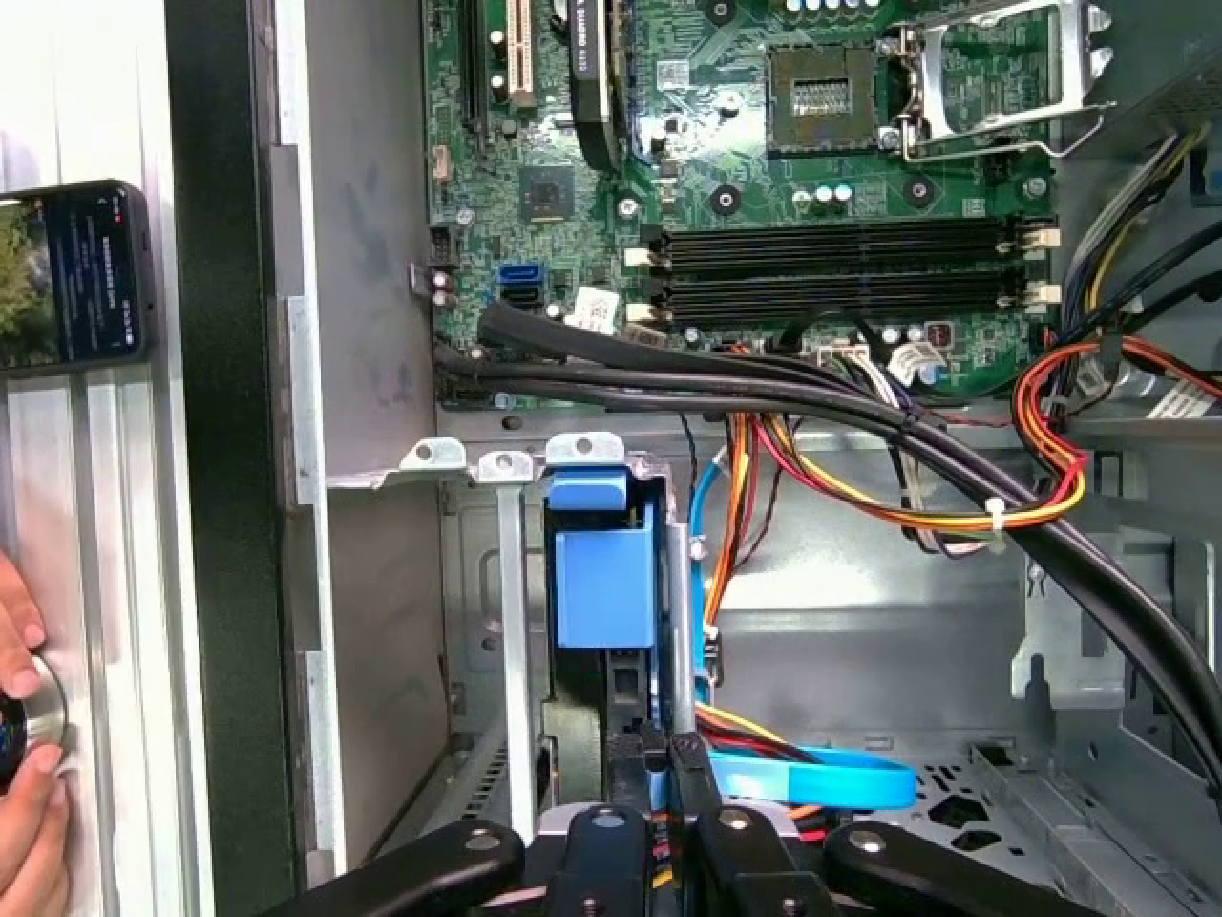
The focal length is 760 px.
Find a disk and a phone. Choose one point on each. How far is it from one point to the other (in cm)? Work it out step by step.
Disk: pixel (608, 595), depth ~ 16.7 cm
Phone: pixel (75, 274), depth ~ 32.7 cm
Gap in the image plane ~ 25.9 cm
Depth gap = 32.7 - 16.7 = 16.0 cm
Straight-line distance = sqrt(gap in the image plane**2 + depth gap**2) = sqrt(25.9**2 + 16.0**2) = 30.4 cm
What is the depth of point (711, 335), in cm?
30.0
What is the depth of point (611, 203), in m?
0.303
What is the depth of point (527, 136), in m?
0.304
